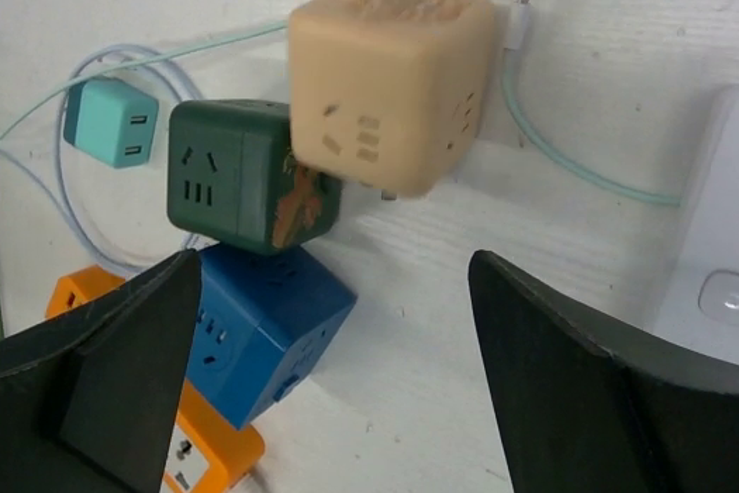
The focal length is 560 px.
> For the gripper to distance itself from the light blue plug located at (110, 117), does it need to move left or right?
right
> Toward the tan charger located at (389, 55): does the light blue plug go closer to the camera or farther from the camera?
closer
> Determine whether the gripper, moving straight ahead, would come within 1 cm of the tan charger. Is it so? Write 1 for yes and 0 for no.
0
